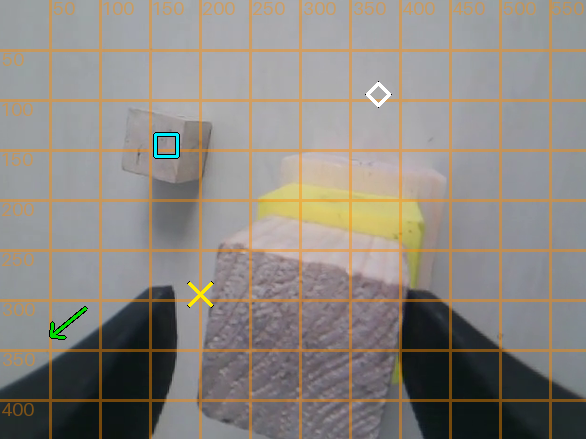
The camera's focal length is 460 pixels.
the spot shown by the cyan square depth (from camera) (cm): 28.3
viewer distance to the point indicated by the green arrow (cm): 37.1
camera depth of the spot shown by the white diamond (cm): 28.9
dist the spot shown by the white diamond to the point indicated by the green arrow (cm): 30.7
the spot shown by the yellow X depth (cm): 33.8
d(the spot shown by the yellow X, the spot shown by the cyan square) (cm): 11.4
